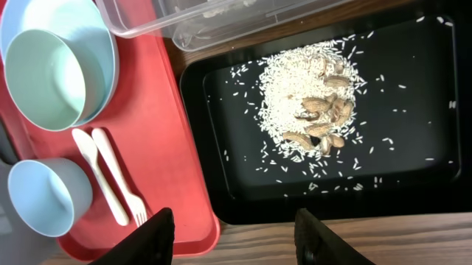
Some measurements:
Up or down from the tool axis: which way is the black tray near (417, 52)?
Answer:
up
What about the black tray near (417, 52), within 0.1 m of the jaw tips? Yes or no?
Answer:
no
